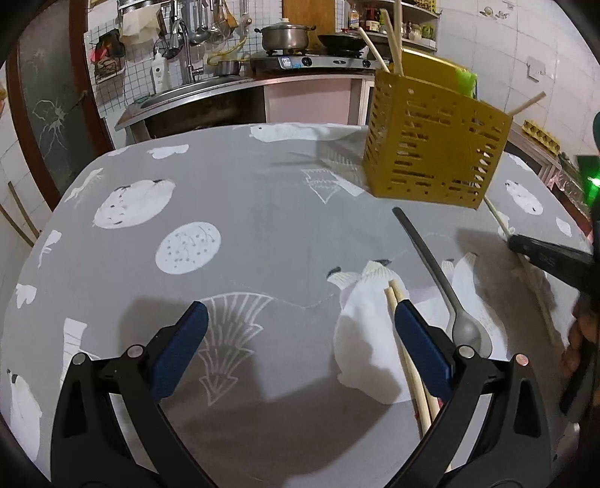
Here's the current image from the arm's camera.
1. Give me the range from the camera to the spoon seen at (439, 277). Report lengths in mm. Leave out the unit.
162
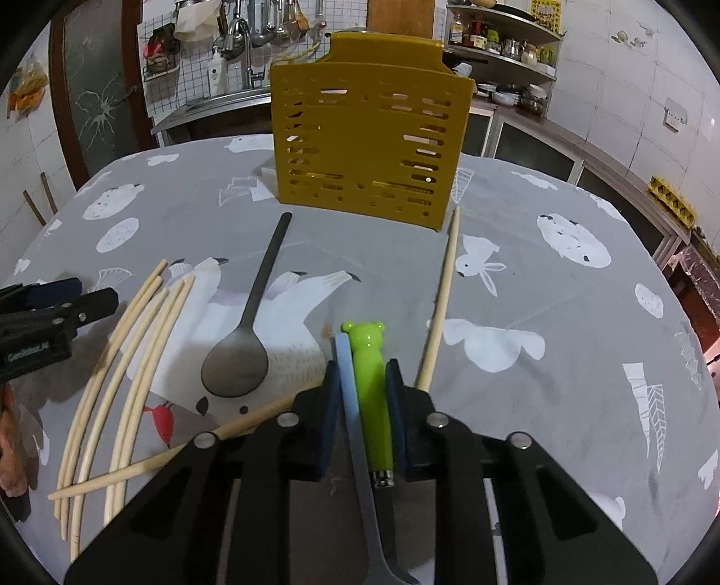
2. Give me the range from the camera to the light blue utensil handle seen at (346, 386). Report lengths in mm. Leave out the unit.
120
